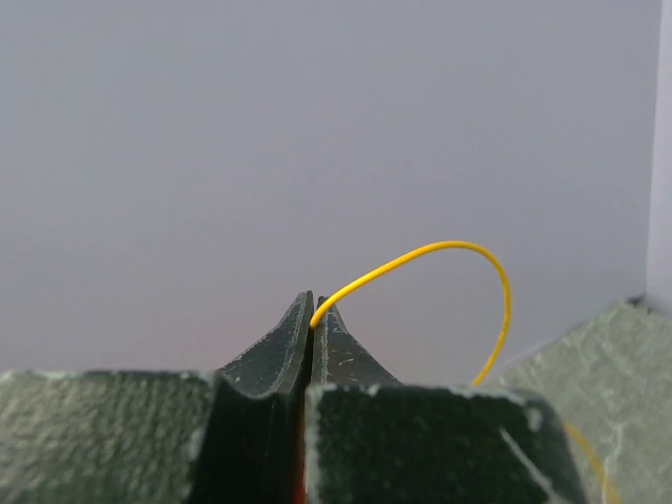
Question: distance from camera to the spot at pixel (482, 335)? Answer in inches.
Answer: 30.0 inches

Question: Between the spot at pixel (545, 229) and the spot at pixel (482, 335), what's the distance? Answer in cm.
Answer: 22.0 centimeters

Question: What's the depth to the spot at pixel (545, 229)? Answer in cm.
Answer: 70.5 centimeters

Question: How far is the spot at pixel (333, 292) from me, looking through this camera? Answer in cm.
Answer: 60.2 centimeters

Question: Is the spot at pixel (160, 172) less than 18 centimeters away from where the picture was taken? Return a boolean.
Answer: False

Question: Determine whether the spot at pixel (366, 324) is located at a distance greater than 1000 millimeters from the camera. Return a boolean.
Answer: False

